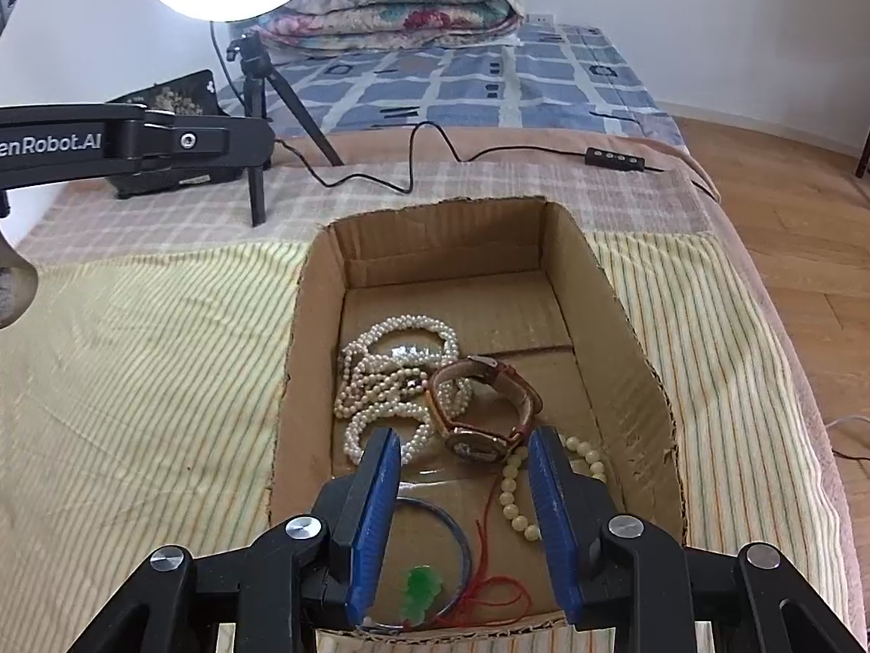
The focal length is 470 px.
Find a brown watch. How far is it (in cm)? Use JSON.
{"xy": [471, 443], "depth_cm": 23.1}
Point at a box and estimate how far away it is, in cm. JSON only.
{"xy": [509, 272], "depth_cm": 34.6}
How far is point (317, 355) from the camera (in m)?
0.264
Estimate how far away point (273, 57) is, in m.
1.023
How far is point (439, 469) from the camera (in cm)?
23.8
